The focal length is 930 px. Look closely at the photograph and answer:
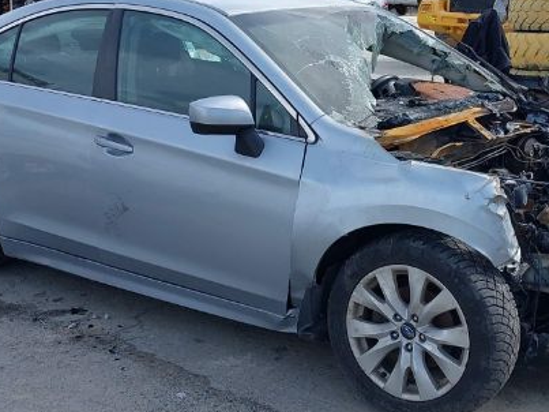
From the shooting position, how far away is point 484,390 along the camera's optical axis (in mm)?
3649

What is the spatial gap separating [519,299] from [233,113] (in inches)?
56.4

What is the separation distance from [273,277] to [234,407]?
58cm

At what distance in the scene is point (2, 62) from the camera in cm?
527

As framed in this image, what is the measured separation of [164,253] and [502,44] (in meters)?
3.69

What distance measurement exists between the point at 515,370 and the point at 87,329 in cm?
214

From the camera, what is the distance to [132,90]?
4666 mm

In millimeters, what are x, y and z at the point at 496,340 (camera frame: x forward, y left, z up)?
(3591, -861, -519)

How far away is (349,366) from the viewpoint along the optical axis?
3959mm

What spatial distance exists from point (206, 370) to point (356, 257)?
98cm

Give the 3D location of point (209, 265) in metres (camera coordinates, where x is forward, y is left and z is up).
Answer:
(4.31, 0.30, -0.27)

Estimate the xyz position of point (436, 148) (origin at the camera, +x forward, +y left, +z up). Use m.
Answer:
(4.26, -0.75, 0.27)

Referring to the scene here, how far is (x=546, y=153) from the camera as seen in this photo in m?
4.59

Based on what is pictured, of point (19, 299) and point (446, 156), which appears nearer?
point (446, 156)

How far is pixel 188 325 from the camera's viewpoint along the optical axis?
4846 millimetres

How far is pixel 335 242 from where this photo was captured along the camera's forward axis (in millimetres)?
3926

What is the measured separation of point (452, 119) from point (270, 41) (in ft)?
3.12

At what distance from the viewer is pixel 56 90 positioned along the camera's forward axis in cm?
495

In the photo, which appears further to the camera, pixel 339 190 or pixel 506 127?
pixel 506 127

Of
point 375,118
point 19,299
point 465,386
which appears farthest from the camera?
point 19,299

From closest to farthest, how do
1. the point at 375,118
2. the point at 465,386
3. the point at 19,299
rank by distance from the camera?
the point at 465,386
the point at 375,118
the point at 19,299

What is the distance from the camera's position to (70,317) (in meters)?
4.95

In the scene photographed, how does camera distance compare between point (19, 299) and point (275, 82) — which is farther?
point (19, 299)
